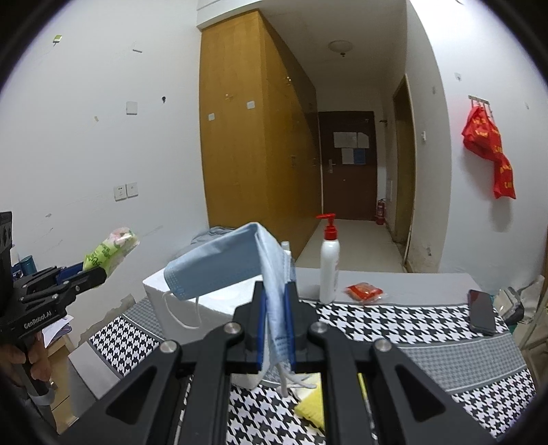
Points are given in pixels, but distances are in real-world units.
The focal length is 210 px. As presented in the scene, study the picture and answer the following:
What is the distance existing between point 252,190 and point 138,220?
0.849 m

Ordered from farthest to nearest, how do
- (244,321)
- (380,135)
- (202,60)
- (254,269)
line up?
1. (380,135)
2. (202,60)
3. (254,269)
4. (244,321)

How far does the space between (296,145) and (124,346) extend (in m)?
2.244

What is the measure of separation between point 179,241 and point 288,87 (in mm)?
1843

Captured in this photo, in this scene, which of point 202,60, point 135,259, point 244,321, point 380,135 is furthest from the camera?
point 380,135

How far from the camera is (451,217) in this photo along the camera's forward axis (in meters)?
0.984

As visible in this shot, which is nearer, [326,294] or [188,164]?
[326,294]

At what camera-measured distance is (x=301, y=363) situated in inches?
2.52

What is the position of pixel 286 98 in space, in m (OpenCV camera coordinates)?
(0.118, -1.322, 1.761)

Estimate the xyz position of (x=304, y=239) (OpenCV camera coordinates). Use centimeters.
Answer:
(39.6, 8.7, 272.0)

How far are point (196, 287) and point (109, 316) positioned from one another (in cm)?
124.4

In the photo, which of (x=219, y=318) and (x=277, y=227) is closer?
(x=219, y=318)

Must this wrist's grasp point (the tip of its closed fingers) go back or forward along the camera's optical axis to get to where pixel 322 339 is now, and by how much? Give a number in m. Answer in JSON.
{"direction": "back", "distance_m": 0.060}

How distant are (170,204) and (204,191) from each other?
1.333ft

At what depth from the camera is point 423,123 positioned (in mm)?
1256

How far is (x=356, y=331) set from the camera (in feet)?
1.151

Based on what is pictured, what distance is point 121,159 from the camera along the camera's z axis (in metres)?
0.932

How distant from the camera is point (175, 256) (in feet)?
4.655

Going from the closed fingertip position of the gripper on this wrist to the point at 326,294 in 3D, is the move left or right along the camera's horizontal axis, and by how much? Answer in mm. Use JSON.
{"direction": "right", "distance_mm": 113}

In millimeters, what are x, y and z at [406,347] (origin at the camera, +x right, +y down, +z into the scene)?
(237, 206, 279)

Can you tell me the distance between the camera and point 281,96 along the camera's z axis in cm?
164.0

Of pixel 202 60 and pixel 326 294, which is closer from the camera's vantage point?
pixel 326 294

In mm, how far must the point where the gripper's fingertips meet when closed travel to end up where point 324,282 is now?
327

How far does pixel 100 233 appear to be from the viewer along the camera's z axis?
0.856 metres

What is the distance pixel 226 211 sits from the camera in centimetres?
169.0

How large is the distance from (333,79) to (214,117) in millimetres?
2669

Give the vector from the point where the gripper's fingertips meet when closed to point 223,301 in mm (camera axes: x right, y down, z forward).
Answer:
(-58, 39, 90)
